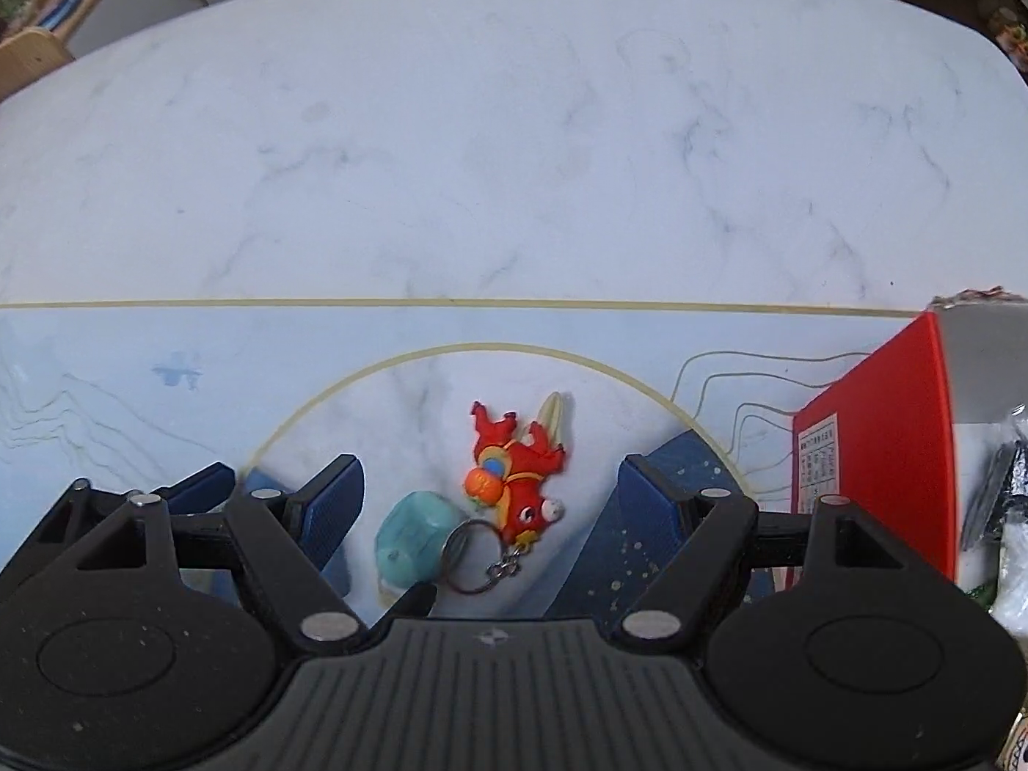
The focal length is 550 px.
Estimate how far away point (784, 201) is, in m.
0.245
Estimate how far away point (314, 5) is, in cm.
37.2
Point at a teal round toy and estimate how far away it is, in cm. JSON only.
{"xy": [413, 535], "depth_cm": 19.3}
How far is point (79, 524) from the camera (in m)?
0.158
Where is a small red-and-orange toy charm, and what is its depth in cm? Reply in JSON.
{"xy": [511, 472], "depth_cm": 20.4}
